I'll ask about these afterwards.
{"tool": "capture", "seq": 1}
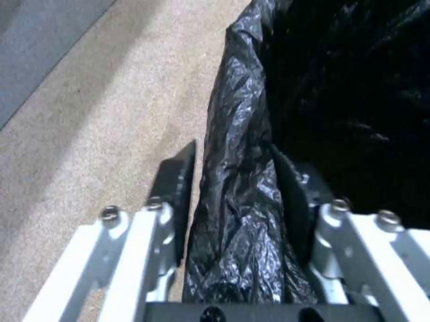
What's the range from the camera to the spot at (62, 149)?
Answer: The spot at (62, 149) is at a depth of 377 mm.
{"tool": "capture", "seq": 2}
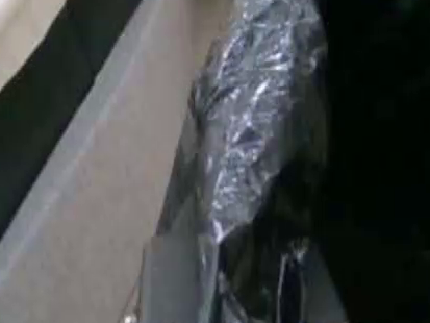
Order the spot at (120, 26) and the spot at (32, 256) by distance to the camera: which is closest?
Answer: When the spot at (120, 26) and the spot at (32, 256) are compared by distance to the camera, the closer is the spot at (32, 256).
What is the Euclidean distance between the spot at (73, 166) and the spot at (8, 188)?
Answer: The vector from the spot at (73, 166) to the spot at (8, 188) has a length of 84 mm.
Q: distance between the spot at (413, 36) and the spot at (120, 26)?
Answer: From the spot at (413, 36) to the spot at (120, 26) it is 596 mm.
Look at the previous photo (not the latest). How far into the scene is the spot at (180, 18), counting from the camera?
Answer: The estimated depth of the spot at (180, 18) from the camera is 474 mm.
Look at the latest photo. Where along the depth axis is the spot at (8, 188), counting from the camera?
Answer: In camera coordinates, the spot at (8, 188) has a depth of 487 mm.
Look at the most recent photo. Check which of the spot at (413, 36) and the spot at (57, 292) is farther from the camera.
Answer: Out of the spot at (413, 36) and the spot at (57, 292), the one further from the camera is the spot at (57, 292).
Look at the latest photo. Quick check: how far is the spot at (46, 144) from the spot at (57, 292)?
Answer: The distance separating the spot at (46, 144) and the spot at (57, 292) is roughly 122 mm.
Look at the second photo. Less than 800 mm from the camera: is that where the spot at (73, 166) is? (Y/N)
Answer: Y
